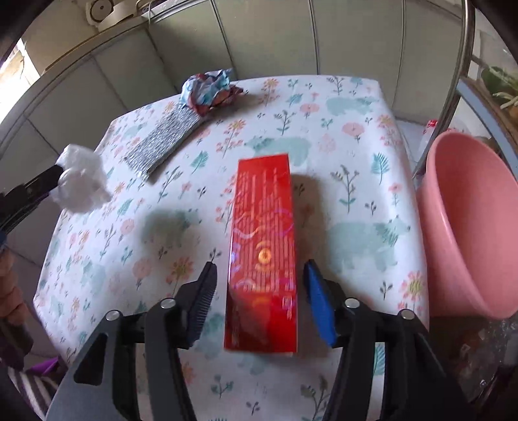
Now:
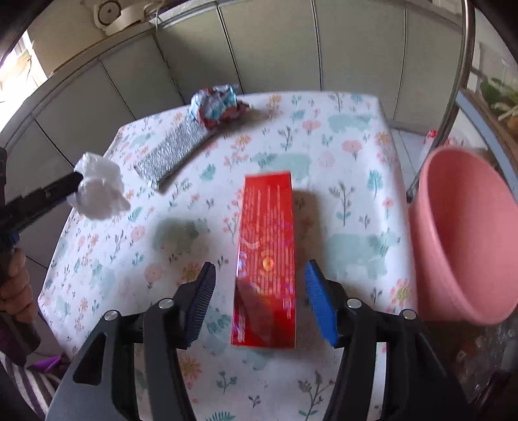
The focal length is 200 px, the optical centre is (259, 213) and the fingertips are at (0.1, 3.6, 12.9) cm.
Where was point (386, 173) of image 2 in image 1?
[391, 156]
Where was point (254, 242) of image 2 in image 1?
[249, 232]
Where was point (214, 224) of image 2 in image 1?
[206, 215]
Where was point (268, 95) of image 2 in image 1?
[263, 80]
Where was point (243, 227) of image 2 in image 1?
[237, 216]
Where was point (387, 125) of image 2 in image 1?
[389, 109]
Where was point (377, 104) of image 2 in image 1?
[378, 88]
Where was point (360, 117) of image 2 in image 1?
[361, 100]
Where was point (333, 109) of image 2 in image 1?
[332, 92]
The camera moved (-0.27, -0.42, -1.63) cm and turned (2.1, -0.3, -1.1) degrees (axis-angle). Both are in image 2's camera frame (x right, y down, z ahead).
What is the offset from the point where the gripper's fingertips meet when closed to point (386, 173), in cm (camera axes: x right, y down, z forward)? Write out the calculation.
In image 1: (391, 156)
Lens distortion: too large to triangulate
Depth ≈ 16.4 cm
Right of the camera ≈ 12.3 cm
Down from the camera ≈ -4.0 cm
From the fingertips = (right, down, depth) - fingertips = (12.3, -4.0, 16.4) - (0.1, 3.6, 12.9) = (12.2, -7.6, 3.5) cm
Would closing now pinch that exact spot? no
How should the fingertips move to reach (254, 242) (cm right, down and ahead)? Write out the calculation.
In image 1: (249, 232)
Lens distortion: small
Corrected for the turn = (249, 232) rotated by (-2.1, 0.3, 1.1) degrees = (250, 239)
Shift in x = 250 - 254 = -4 px, too small to triangulate
Depth ≈ 13.8 cm
Right of the camera = (x - centre x) × depth / focal length = (254 - 259) × 13.8 / 200 = -0.3 cm
Down from the camera = (y - centre y) × depth / focal length = (242 - 213) × 13.8 / 200 = 2.0 cm
From the fingertips = (right, down, depth) - fingertips = (-0.3, 2.0, 13.8) - (0.1, 3.6, 12.9) = (-0.4, -1.6, 0.9) cm
Would closing now pinch that exact spot? maybe
